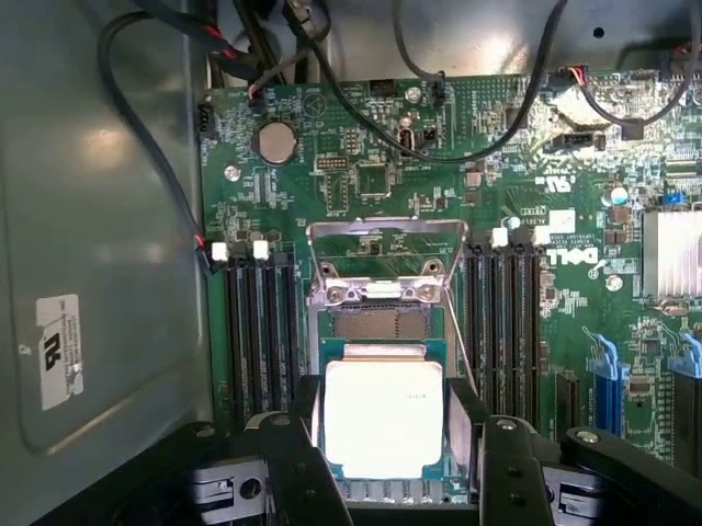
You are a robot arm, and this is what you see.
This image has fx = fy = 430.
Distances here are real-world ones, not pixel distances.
**Question:** I'm wondering how far the spot at pixel [495, 63] is from the spot at pixel [363, 230]. No need to be exact.
**Answer:** 0.12 meters.

**Question:** How far is it from the spot at pixel [618, 122] over to the cpu near [384, 409]? No need to be exact.
**Answer:** 0.18 meters.

**Question:** How distant is the spot at pixel [614, 38] from the spot at pixel [111, 231]? No need to be exact.
**Answer:** 0.26 meters.

**Question:** Between the cpu near [384, 409] and the spot at pixel [614, 38], which is further from where the shot was taken?
**Answer:** The spot at pixel [614, 38].

**Question:** In this image, which is closer: the spot at pixel [111, 231] or the spot at pixel [363, 230]?
**Answer:** The spot at pixel [111, 231].

